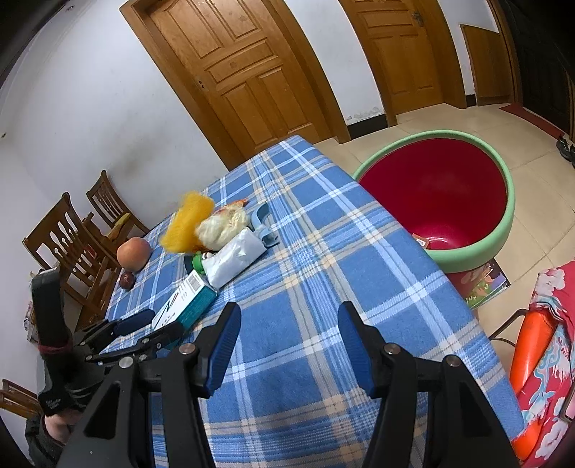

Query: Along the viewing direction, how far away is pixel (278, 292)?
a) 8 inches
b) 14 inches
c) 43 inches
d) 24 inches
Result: a
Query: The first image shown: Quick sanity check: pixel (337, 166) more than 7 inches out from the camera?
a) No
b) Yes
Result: b
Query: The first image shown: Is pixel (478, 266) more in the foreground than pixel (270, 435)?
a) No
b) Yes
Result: a
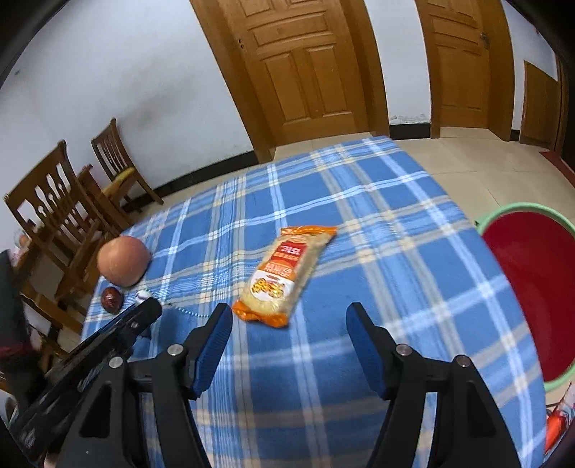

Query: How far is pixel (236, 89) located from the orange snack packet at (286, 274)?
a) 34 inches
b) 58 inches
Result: b
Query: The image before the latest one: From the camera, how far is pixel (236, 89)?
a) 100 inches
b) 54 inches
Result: b
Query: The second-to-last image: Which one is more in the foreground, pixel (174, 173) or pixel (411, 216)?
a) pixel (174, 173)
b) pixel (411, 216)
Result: b
